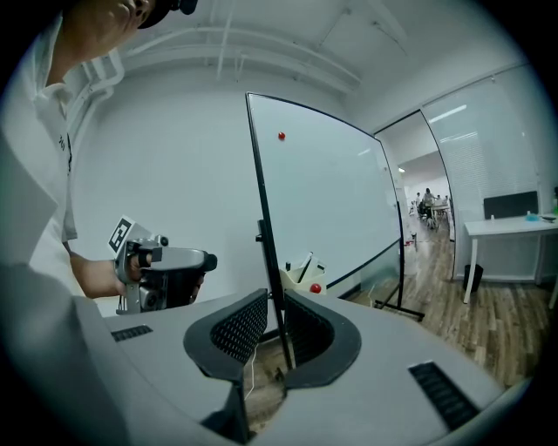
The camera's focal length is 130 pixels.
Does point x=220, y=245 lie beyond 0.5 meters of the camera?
yes
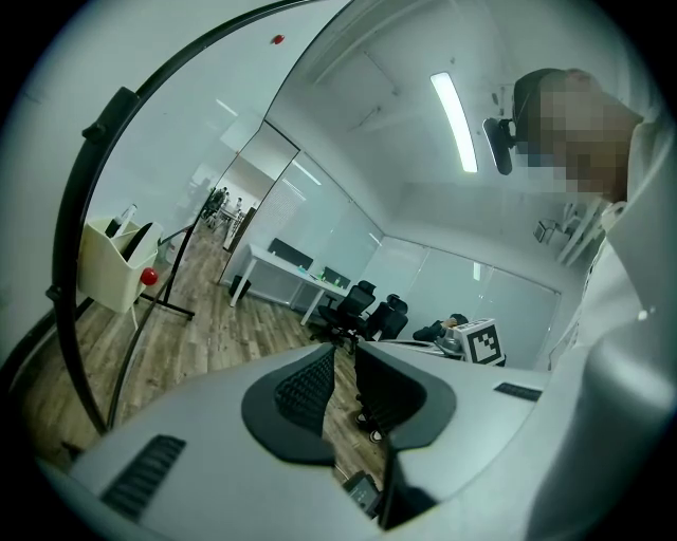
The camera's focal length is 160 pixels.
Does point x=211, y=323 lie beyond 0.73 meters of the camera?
yes
